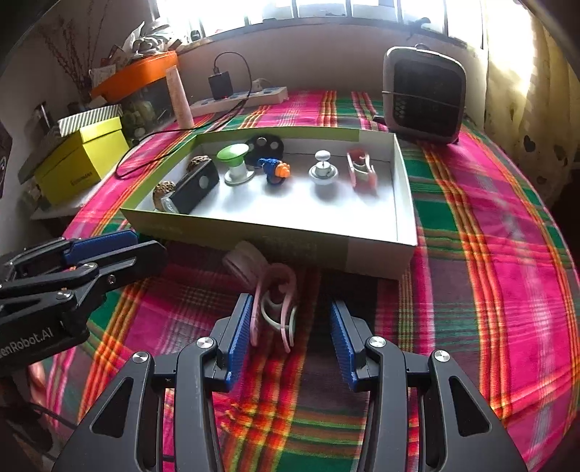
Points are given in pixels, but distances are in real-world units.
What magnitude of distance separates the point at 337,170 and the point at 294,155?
5.5cm

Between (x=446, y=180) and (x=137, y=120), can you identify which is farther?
(x=137, y=120)

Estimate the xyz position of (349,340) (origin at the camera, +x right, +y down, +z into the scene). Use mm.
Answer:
(24, 38, 79)

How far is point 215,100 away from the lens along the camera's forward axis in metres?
0.435

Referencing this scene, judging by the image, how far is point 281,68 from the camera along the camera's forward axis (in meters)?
0.468

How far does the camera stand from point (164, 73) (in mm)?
400

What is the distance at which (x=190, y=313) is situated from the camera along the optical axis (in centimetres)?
13.4

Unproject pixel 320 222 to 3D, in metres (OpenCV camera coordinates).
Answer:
(0.025, -0.016, 0.169)

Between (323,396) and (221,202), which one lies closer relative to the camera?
(323,396)

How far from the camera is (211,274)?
15.2cm

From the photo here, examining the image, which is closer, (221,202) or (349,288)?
(349,288)

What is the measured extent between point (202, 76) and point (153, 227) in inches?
23.87

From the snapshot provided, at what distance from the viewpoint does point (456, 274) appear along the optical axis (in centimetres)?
12.5

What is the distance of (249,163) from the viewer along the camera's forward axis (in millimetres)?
219

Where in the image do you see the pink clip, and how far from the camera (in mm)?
(276, 309), 118 mm

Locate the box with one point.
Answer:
[406, 203]

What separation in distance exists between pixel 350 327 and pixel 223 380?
0.056 meters

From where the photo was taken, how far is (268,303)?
0.120 metres

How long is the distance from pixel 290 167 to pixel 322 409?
0.688ft
